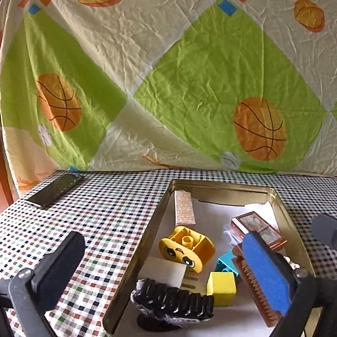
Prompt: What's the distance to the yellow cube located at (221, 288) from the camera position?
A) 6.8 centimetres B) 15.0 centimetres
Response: B

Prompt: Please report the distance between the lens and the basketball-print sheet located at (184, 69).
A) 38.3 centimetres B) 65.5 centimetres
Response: A

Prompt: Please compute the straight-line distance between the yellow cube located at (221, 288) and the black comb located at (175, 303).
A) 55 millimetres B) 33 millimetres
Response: A

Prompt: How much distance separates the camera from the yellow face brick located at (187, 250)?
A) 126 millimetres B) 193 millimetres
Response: B

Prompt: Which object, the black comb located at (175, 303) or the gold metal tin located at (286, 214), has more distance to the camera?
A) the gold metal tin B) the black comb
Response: A

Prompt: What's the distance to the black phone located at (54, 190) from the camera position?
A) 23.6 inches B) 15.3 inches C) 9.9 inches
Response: B

